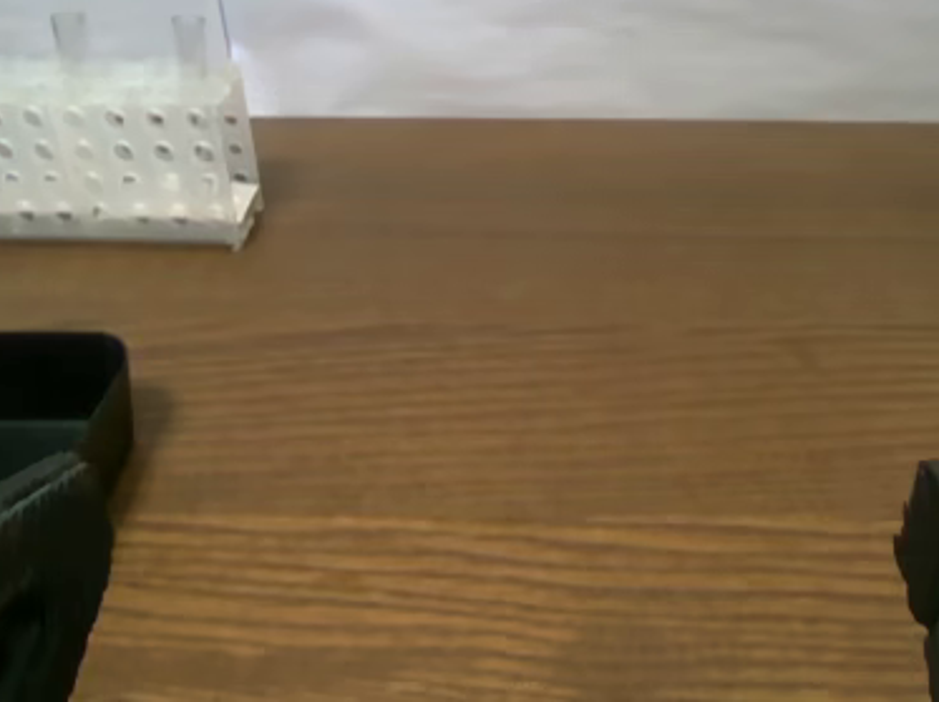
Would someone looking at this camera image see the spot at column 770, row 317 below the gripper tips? No.
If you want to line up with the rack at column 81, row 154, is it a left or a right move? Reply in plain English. To bring the tool in line with the rack at column 81, row 154, nudge it left.
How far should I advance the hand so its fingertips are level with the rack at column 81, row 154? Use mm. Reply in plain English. The gripper's remaining advance to be level with the rack at column 81, row 154 is 350 mm.
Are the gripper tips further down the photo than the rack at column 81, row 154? Yes.
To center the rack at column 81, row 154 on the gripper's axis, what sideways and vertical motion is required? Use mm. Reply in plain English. The alignment correction needed for the rack at column 81, row 154 in the gripper's own frame is 240 mm to the left and 92 mm down.
